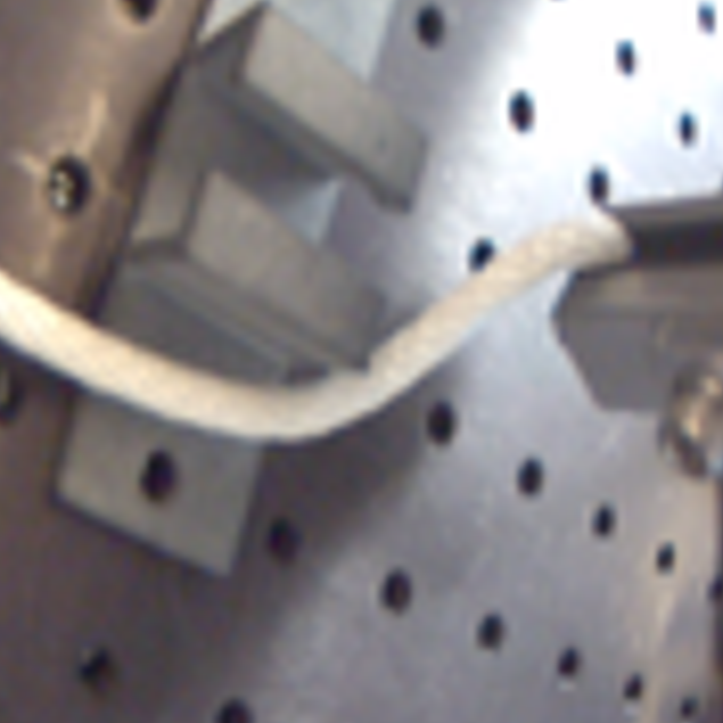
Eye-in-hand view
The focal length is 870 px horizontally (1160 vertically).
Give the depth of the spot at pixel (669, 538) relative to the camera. about 0.192 meters
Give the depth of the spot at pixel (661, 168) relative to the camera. about 0.185 meters
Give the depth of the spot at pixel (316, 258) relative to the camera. about 0.108 meters
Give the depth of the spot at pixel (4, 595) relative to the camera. about 0.114 meters
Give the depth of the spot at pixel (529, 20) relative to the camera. about 0.162 meters
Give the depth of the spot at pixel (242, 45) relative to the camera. about 0.103 meters
